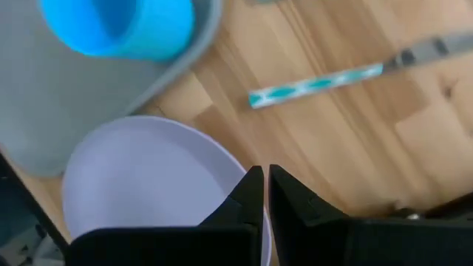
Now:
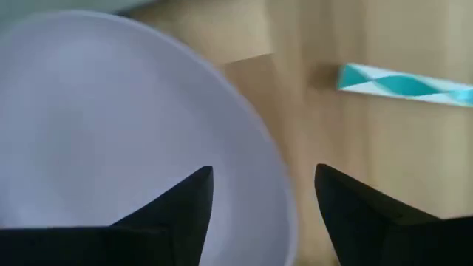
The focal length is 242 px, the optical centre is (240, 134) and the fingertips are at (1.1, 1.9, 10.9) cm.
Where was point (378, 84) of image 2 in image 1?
[269, 97]
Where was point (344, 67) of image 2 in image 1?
[248, 95]
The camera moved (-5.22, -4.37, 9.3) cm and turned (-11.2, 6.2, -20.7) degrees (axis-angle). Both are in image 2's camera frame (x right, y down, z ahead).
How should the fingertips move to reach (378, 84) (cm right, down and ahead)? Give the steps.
Match in image 1: (269, 97)
Lens distortion: small
Corrected for the turn = (269, 97) rotated by (11.2, -6.2, 20.7) degrees = (264, 57)
Disparity in x = 264 − 378 = -114 px
Pixels from centre = 264 − 240 = 24 px
Depth = (focal length × move right − pixels from centre × move ahead) / disparity = (242 × (-5.22) − 24 × 9.3) / (-114) = (-1263.24 − 223.2) / (-114) = -1486.44 / (-114) = 13.0 cm
Right of the camera = (x − centre x) × depth / focal length = (378 − 240) × 13.0 / 242 = 7.4 cm
Down from the camera = (y − centre y) × depth / focal length = (84 − 134) × 13.0 / 242 = -2.7 cm
From the fingertips = (right, down, depth) − fingertips = (7.4, -2.7, 13.0) − (1.1, 1.9, 10.9) = (6.3, -4.6, 2.1) cm
Between the fingers? no
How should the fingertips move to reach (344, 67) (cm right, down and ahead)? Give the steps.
Match in image 1: (248, 95)
Lens distortion: small
Corrected for the turn = (248, 95) rotated by (11.2, -6.2, 20.7) degrees = (245, 46)
Disparity in x = 245 − 344 = -99 px
Pixels from centre = 245 − 240 = 5 px
Depth = (focal length × move right − pixels from centre × move ahead) / disparity = (242 × (-5.22) − 5 × 9.3) / (-99) = (-1263.24 − 46.5) / (-99) = -1309.74 / (-99) = 13.2 cm
Right of the camera = (x − centre x) × depth / focal length = (344 − 240) × 13.2 / 242 = 5.7 cm
Down from the camera = (y − centre y) × depth / focal length = (67 − 134) × 13.2 / 242 = -3.7 cm
From the fingertips = (right, down, depth) − fingertips = (5.7, -3.7, 13.2) − (1.1, 1.9, 10.9) = (4.6, -5.6, 2.3) cm
Between the fingers? no
